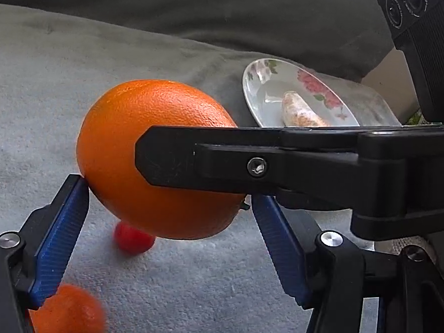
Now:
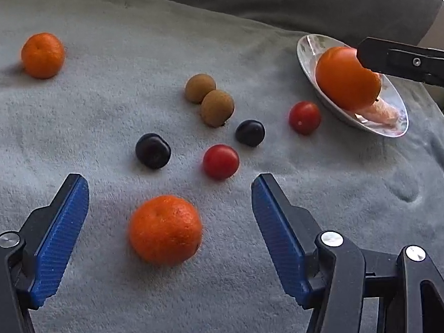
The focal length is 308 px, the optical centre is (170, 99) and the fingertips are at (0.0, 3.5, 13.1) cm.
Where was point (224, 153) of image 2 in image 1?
[134, 230]
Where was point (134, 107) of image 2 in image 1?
[41, 165]
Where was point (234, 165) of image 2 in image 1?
[148, 241]
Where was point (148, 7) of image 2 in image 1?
[73, 32]
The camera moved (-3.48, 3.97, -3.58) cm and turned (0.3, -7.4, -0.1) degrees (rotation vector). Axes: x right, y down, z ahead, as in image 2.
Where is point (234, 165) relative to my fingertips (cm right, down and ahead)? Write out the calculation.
Match in image 1: (148, 241)
Lens distortion: too large to triangulate
Depth: about 20.5 cm
Right of the camera: about 4.4 cm
Down from the camera: about 4.6 cm
From the fingertips = (right, down, depth) - fingertips = (4.4, 4.6, 20.5) - (0.0, 3.5, 13.1) = (4.4, 1.1, 7.4) cm
Is that point where the fingertips would close? no
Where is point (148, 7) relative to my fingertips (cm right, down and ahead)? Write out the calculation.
Match in image 1: (73, 32)
Lens distortion: too large to triangulate
Depth: about 35.3 cm
Right of the camera: about -2.6 cm
Down from the camera: about -10.9 cm
From the fingertips = (right, down, depth) - fingertips = (-2.6, -10.9, 35.3) - (0.0, 3.5, 13.1) = (-2.6, -14.4, 22.2) cm
Is that point where the fingertips would close? no
